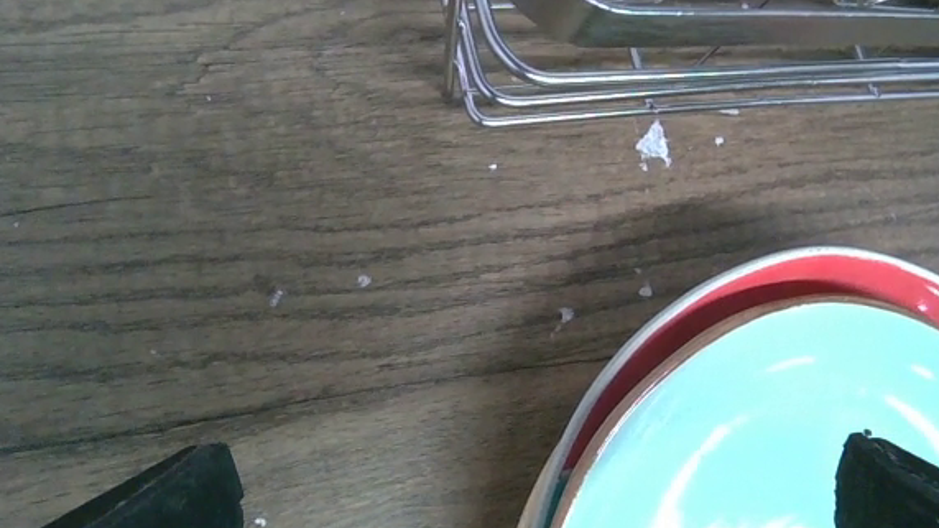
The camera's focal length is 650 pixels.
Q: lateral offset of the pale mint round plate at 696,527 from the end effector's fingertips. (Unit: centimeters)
4.6 centimeters right
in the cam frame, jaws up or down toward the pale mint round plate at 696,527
down
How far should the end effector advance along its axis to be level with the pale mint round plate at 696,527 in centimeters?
about 6.0 centimeters
